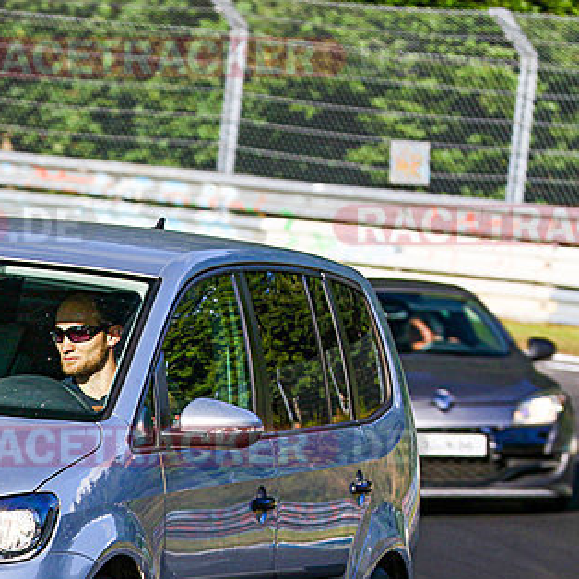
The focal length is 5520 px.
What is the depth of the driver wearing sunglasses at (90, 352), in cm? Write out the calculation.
Edge pixels: (95, 297), (83, 396)
True size ≈ 31.9 cm
Size in the image = sqrt((95 - 83)^2 + (396 - 297)^2) = 100 px
Depth = focal length * true size / size in the image = 5520 * 31.9 / 100 = 1760.9 cm
